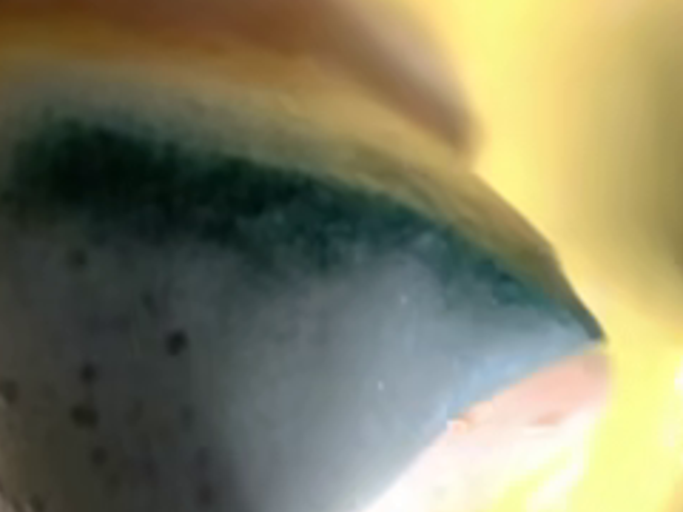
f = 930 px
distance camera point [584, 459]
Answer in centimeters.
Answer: 15.4 centimeters
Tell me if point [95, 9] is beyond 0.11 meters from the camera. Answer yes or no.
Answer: No
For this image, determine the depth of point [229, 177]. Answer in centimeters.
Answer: 8.2 centimeters
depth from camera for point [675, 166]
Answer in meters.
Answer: 0.137 meters
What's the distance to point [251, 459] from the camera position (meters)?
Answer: 0.079 meters
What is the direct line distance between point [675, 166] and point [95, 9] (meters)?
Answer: 0.086 meters
